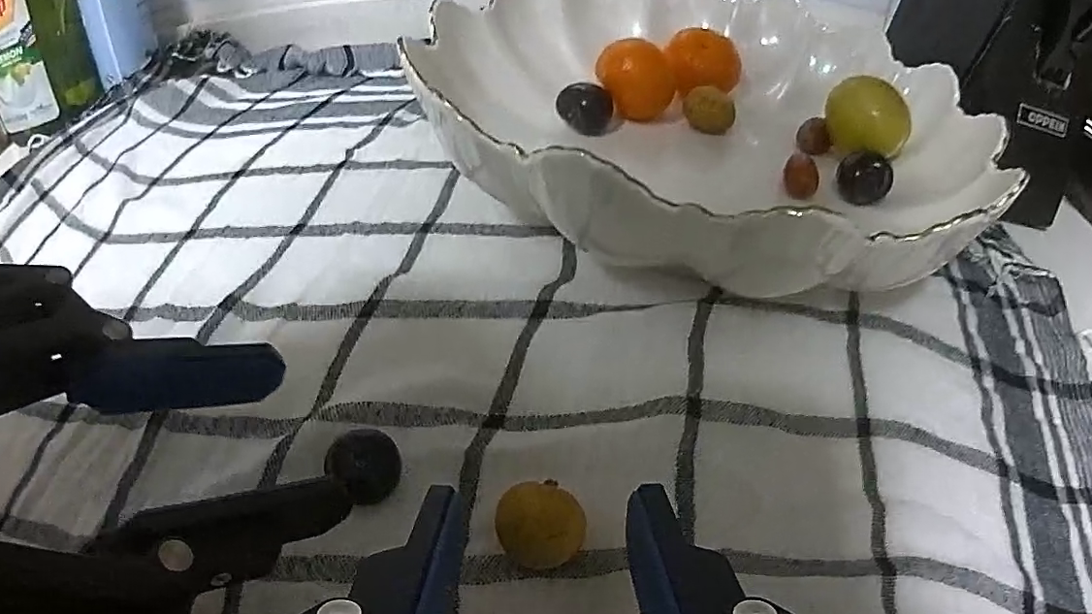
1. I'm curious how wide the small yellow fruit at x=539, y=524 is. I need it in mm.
23
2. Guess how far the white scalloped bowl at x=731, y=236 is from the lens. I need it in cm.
15.9
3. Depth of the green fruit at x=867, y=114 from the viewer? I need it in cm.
25.1
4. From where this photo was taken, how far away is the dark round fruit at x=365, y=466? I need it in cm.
15.8
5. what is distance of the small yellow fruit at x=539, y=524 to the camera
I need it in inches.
5.6
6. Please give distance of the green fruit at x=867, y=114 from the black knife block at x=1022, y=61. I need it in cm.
10.5
